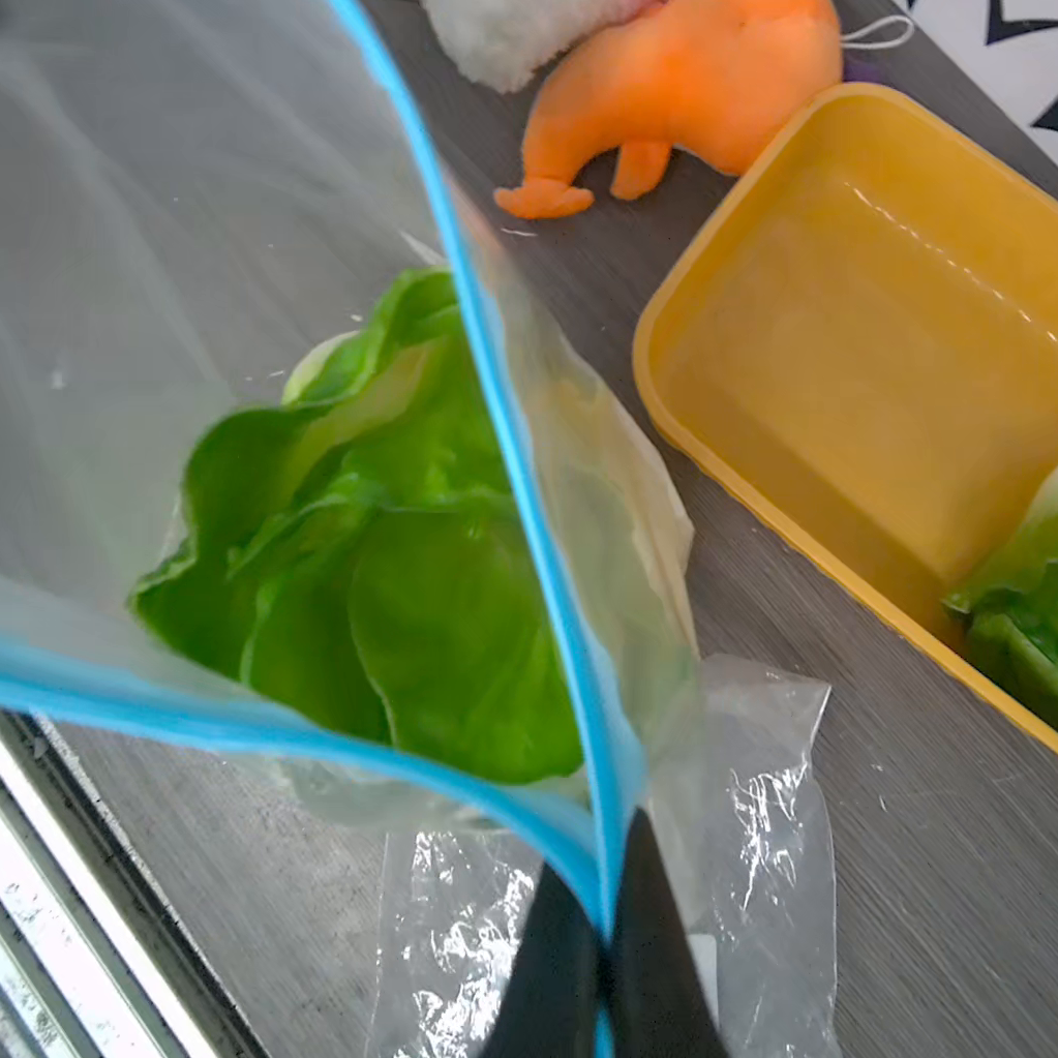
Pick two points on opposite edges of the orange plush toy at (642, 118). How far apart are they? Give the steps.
True size ≈ 21.8 cm
Opposite edges: (501, 207), (829, 2)
Size in the image = √((829 - 501)² + (207 - 2)²) = 387 px
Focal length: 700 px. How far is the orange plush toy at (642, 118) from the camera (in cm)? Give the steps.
Depth = focal length × true size / size in the image = 700 × 21.8 / 387 = 39.4 cm
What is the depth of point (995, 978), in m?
0.377
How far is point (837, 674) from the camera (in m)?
0.408
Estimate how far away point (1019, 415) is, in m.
0.437
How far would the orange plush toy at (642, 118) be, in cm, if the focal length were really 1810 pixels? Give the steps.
Depth = focal length × true size / size in the image = 1810 × 21.8 / 387 = 102.0 cm
